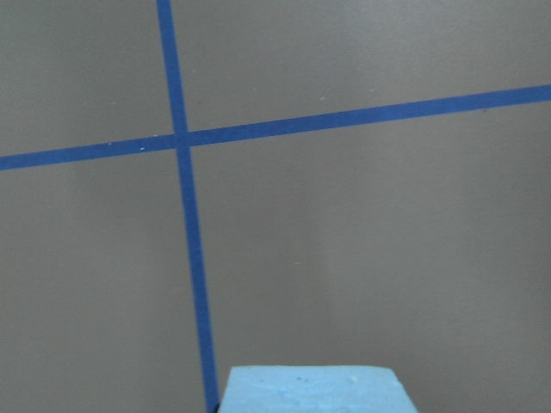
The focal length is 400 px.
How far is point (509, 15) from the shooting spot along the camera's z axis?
0.804 feet

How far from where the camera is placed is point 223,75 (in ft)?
0.868

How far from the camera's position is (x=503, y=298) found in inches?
9.79

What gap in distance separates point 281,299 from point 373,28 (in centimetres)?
18.6

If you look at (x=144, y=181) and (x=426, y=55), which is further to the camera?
(x=144, y=181)

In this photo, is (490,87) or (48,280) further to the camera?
(48,280)

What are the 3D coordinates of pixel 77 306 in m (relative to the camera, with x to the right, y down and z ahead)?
(-0.139, 0.071, 0.278)

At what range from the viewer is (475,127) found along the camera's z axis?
24.8 cm

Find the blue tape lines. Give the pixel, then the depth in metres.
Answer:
[181, 138], 0.268 metres

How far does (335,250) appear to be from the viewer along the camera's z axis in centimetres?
25.9

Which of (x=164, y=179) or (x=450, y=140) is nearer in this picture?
(x=450, y=140)

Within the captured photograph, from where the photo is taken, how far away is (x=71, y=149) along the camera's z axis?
27.7 cm

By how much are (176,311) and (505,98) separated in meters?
0.254

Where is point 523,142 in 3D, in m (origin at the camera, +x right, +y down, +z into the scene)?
(0.154, -0.039, 0.246)

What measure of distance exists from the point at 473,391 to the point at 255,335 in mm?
143

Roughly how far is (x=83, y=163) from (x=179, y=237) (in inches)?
3.34

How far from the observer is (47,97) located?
27.8cm

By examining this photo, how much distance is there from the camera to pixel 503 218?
0.248 metres
